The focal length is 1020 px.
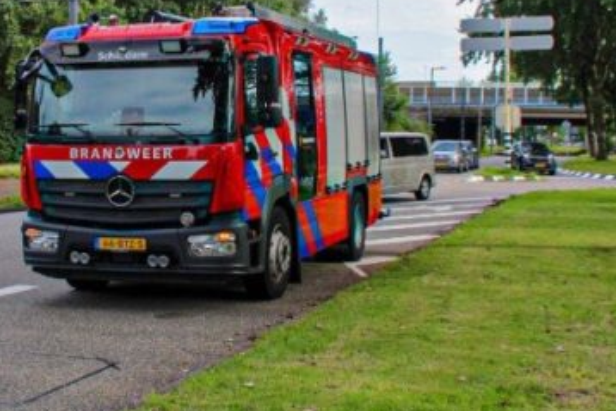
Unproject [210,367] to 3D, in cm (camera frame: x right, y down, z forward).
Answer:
(-64, 105, 669)

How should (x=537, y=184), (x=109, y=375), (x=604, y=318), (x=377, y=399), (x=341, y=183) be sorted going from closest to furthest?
(x=377, y=399)
(x=109, y=375)
(x=604, y=318)
(x=341, y=183)
(x=537, y=184)

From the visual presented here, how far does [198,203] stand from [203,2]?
1483 inches

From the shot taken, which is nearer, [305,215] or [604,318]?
[604,318]

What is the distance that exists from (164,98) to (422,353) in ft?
11.9

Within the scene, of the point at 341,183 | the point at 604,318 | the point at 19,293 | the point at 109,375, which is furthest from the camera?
the point at 341,183

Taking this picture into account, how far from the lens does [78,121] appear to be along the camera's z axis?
9.31 m

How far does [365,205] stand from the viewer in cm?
1380

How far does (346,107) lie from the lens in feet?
41.1

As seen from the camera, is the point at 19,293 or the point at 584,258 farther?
the point at 584,258

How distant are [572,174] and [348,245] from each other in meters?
40.7

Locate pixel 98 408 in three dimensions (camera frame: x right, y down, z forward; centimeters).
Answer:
(-118, 114, 572)

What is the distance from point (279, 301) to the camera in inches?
391

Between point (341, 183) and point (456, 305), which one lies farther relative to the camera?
point (341, 183)

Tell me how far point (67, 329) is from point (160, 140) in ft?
6.27

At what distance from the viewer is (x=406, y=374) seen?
6.24 meters

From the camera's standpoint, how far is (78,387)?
6.18 m

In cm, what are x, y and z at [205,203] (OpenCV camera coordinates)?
(-91, -1, 900)

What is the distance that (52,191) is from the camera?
9.37 meters

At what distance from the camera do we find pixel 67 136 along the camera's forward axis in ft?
30.4

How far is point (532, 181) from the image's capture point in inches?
1648

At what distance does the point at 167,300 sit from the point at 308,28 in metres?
3.49

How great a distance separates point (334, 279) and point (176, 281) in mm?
2819
